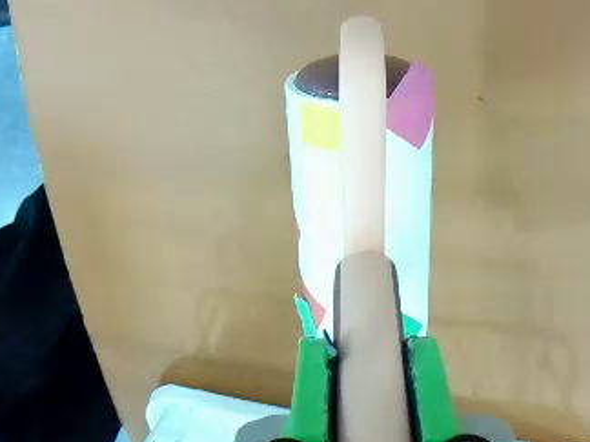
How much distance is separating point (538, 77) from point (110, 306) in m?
0.32

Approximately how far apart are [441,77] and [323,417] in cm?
20.5

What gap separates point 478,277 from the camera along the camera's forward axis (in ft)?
1.07

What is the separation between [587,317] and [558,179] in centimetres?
8.0

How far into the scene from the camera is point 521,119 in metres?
0.28

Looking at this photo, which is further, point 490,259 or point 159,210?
point 159,210

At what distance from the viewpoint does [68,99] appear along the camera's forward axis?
0.38m

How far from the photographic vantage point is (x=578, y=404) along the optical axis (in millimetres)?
341

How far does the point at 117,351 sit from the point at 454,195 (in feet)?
0.94

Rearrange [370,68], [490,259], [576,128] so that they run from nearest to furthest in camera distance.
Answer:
[370,68]
[576,128]
[490,259]

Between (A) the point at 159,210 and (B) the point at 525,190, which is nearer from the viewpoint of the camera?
(B) the point at 525,190

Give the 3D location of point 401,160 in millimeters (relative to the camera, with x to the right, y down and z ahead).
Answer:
(26, -15, 162)

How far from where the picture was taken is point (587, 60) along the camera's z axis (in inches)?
9.93

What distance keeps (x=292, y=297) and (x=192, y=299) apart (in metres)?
0.07

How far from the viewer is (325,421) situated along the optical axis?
111 mm

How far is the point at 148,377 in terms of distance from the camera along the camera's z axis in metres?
0.48

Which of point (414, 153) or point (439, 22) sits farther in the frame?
point (439, 22)

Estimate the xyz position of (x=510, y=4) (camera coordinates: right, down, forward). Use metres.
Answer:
(0.088, -0.090, 0.254)

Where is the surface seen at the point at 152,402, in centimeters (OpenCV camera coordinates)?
(-10.5, 13.0, 45.8)

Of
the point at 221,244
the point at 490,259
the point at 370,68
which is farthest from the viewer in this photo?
the point at 221,244

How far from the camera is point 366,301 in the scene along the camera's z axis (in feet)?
0.45

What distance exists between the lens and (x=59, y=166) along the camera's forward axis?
0.40 meters

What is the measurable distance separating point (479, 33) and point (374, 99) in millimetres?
144
